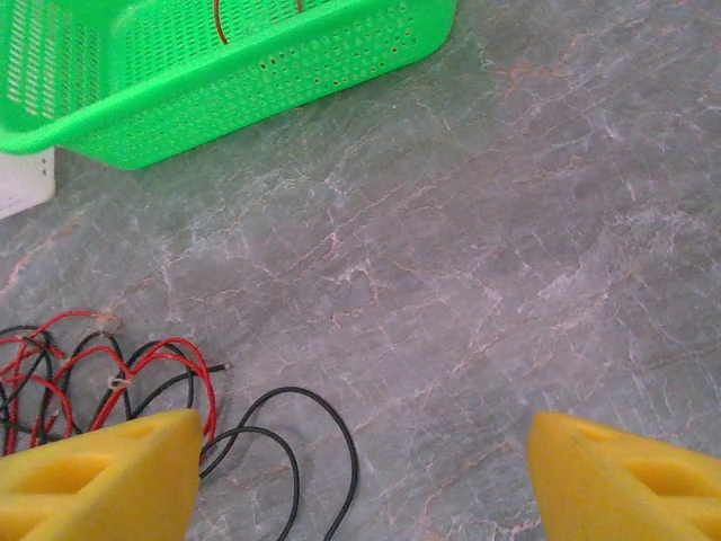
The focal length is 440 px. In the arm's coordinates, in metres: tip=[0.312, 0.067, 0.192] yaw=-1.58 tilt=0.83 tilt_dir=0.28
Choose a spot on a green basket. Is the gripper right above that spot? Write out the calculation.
Green basket: pixel (121, 78)
Spot straight below the gripper: (457, 423)
Error right in the image ≈ -0.291 m
Error up in the image ≈ 0.307 m
Image right, in the arm's axes = (cos(yaw), sin(yaw)) = (cos(-1.58), sin(-1.58)) = (-0.009, -1.000)
Image up, in the arm's axes = (-sin(yaw), cos(yaw)) = (1.000, -0.009)
Move = error right × image right + error up × image up = -0.291 × (-0.009, -1.000) + 0.307 × (1.000, -0.009) = (0.310, 0.288) m
New position = tip + move = (0.312, 0.067) + (0.310, 0.288) = (0.622, 0.355) m
Distance to move = √(0.310² + 0.288²) = 0.423 m
Lined up (within 0.02 m)? 0.423 ≥ 0.02, so no
